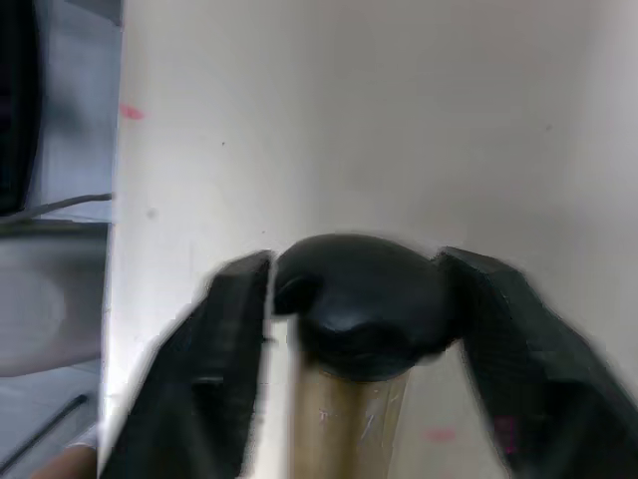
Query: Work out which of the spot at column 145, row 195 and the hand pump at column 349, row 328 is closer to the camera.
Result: the hand pump at column 349, row 328
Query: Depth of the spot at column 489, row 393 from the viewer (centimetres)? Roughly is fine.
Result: 7cm
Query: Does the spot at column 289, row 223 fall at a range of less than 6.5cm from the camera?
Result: no
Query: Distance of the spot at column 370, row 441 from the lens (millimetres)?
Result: 97mm
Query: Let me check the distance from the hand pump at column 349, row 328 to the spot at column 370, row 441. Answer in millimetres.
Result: 41mm
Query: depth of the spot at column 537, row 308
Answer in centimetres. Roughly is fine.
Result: 7cm
